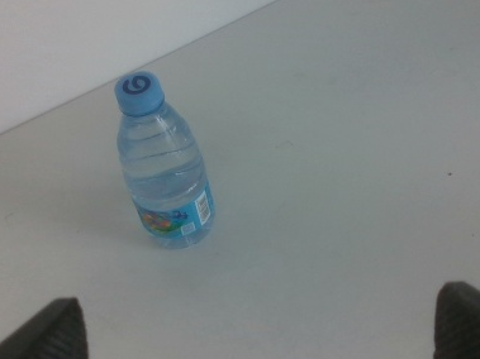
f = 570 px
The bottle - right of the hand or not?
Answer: No.
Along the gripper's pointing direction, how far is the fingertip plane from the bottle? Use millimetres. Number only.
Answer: 301
